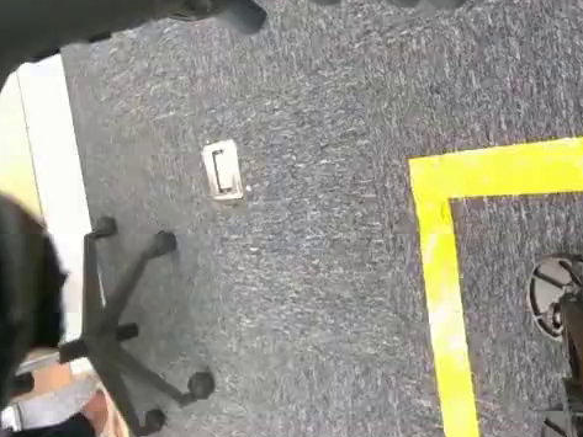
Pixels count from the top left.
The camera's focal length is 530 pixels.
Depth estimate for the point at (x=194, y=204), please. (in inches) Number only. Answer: 40.4
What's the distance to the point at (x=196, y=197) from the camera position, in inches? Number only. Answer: 40.1
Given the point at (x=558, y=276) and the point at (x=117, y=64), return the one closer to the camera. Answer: point at (x=558, y=276)
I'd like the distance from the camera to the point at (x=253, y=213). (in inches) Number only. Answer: 35.6
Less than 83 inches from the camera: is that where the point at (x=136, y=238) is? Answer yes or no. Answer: Yes
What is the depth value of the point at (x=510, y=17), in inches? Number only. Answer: 20.9
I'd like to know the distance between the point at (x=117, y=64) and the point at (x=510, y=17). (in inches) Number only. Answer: 34.2
